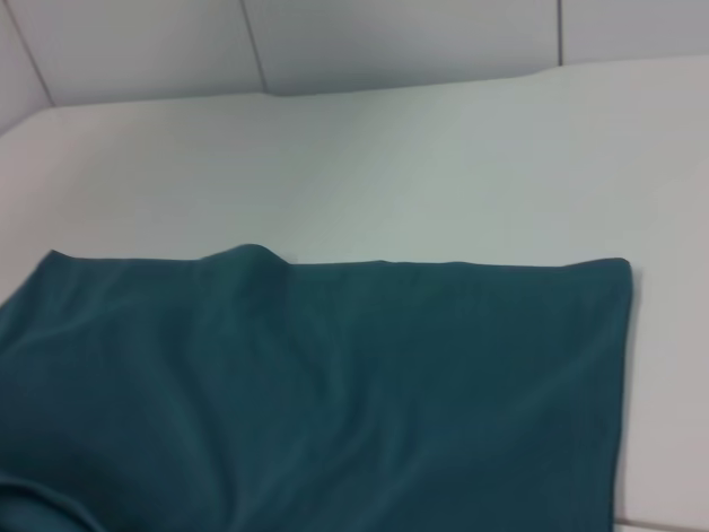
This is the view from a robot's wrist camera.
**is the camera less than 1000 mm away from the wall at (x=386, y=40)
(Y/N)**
Y

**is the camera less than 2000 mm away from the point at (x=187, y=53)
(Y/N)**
Y

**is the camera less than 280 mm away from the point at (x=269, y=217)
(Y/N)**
N

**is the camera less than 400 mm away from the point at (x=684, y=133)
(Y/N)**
N

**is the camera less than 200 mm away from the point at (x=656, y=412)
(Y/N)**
N

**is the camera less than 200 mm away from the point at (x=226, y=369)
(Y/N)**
N

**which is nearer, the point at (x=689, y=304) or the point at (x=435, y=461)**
The point at (x=435, y=461)

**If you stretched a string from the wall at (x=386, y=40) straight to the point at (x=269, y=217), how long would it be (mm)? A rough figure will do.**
~315 mm

